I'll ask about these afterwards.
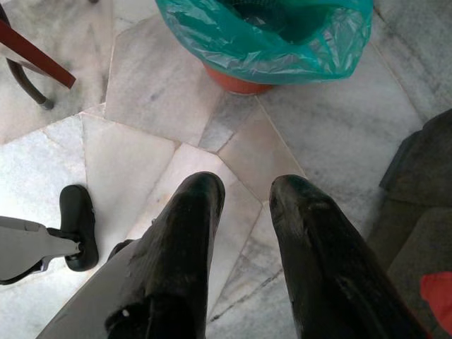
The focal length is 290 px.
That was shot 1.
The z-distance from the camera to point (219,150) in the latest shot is 63.9 cm.
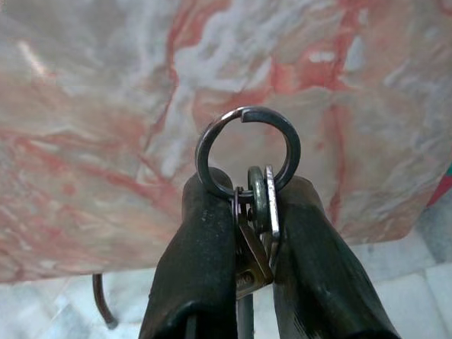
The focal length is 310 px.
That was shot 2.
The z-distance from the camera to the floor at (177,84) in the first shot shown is 64.0 cm.
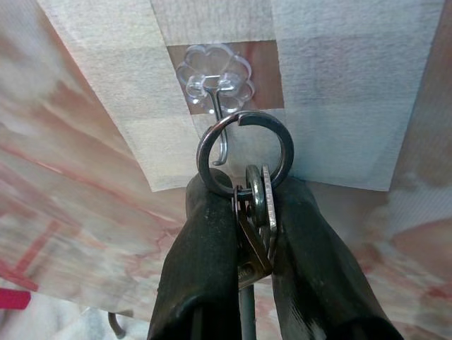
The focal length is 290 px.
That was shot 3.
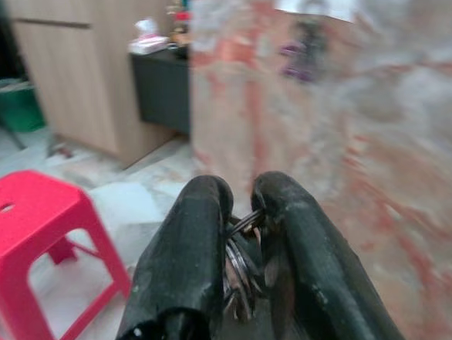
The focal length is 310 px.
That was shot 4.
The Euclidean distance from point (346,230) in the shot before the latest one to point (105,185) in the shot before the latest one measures 11.6 cm.
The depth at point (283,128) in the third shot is 8.2 cm.
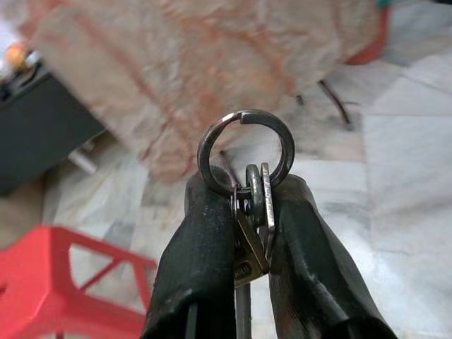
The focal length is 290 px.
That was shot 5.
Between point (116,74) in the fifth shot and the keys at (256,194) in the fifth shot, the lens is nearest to the keys at (256,194) in the fifth shot.
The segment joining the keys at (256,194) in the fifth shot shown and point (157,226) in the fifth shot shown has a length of 108.1 cm.
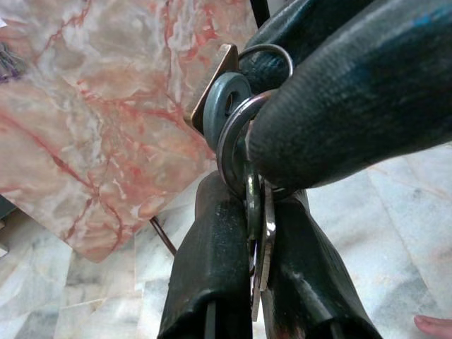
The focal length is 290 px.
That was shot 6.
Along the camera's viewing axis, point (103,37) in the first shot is 63.9 cm out.
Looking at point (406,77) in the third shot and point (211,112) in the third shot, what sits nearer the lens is point (406,77) in the third shot.
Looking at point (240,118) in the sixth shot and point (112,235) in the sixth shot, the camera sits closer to point (240,118) in the sixth shot.
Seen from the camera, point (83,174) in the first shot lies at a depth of 63.5 cm.
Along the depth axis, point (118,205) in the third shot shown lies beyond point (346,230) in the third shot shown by 3.8 cm.
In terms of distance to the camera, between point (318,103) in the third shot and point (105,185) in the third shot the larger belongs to point (105,185) in the third shot.
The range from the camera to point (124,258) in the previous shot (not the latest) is 88.2 cm.
